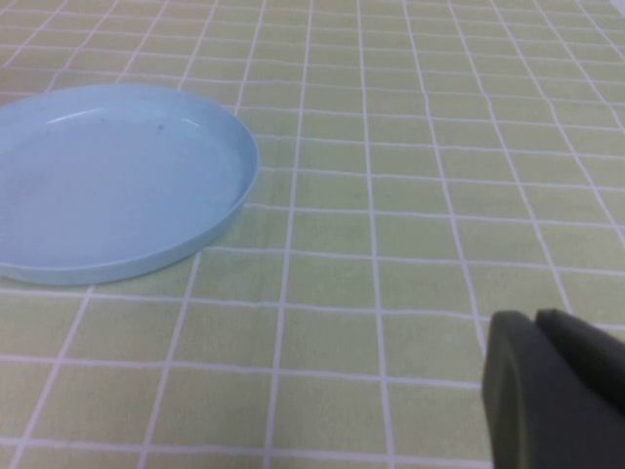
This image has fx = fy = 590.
Input: What depth does the camera see the light blue plate @ x=106, y=177 at (inches)? Answer in JSON.
Output: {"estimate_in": 15.1}
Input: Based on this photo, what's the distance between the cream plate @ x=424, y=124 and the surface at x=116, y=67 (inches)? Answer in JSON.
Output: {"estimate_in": null}
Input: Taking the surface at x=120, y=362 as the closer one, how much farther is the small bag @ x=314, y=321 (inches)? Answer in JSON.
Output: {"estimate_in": null}
